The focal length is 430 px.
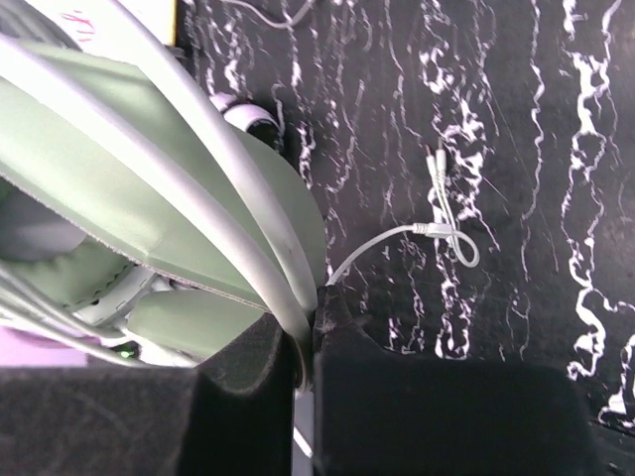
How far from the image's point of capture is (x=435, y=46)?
40.6 cm

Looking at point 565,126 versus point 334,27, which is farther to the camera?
point 334,27

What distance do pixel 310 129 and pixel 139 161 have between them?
458mm

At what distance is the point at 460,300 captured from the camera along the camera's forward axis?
18.22 inches

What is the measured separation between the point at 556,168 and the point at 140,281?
1.112 ft

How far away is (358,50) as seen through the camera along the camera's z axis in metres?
0.463

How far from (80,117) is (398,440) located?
0.099 m

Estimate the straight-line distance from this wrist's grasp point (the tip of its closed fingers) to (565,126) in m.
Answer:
0.311

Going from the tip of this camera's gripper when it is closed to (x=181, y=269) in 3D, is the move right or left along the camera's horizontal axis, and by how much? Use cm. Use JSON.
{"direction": "left", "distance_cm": 3.4}

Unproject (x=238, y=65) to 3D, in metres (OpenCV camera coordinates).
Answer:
(-0.108, -0.236, 0.595)

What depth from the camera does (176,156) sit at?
11.1 centimetres

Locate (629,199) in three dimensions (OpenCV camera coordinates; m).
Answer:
(0.250, -0.031, 0.333)

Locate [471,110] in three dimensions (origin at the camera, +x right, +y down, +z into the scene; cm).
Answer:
(14.5, -11.9, 39.9)

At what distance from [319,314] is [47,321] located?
0.157 m

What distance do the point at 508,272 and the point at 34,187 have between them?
0.405 meters

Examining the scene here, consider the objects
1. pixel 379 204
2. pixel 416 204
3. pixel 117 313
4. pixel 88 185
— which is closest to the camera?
pixel 88 185

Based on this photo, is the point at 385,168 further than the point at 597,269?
Yes

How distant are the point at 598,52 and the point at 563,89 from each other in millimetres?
35

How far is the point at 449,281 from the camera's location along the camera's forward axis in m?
0.465

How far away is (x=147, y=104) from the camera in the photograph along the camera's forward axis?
109mm

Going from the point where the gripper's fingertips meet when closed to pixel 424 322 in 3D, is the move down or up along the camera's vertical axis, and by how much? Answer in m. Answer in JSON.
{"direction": "down", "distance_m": 0.081}

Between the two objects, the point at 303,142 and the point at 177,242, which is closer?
the point at 177,242

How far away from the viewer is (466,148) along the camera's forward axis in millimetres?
412

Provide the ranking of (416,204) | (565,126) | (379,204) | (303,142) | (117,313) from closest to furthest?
(117,313)
(565,126)
(416,204)
(379,204)
(303,142)

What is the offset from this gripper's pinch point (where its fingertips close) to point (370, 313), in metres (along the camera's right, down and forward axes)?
(0.072, 0.080, 0.408)

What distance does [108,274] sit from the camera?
208mm

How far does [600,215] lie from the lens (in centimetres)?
35.0
